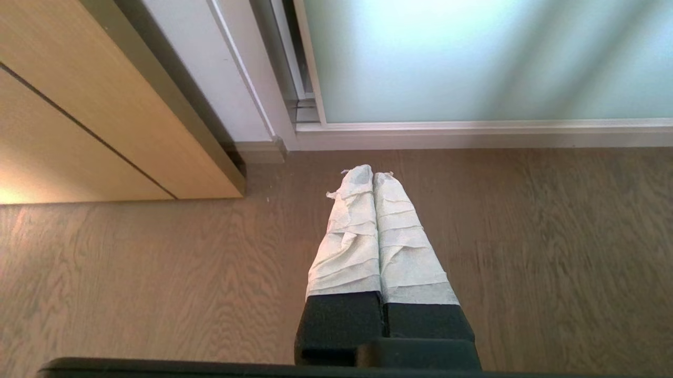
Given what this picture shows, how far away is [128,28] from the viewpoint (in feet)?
1.22

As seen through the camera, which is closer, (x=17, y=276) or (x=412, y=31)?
(x=412, y=31)

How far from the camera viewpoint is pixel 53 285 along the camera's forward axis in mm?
717

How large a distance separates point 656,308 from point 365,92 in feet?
2.17

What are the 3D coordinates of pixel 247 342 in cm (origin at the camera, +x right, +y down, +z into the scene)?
(-17.2, 28.1, 64.0)

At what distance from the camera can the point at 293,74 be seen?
0.72m

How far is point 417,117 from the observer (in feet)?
2.33

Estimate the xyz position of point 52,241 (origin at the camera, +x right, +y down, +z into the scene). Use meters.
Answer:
(-0.647, 0.108, 0.758)

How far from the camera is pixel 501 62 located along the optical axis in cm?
56.6

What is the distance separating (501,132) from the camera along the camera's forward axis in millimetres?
724

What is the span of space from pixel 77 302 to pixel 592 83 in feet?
3.56

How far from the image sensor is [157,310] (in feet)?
2.22

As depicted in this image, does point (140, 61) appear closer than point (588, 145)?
Yes

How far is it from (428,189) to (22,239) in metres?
0.93

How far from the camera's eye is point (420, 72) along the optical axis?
23.34 inches

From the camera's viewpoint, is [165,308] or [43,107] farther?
[165,308]

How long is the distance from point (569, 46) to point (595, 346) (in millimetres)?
515

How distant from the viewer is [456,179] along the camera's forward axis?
2.441ft

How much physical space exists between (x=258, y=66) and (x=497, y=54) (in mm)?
388

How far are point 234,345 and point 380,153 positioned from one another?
1.645ft

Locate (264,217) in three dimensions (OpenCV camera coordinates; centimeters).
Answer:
(-16.2, 5.0, 74.0)
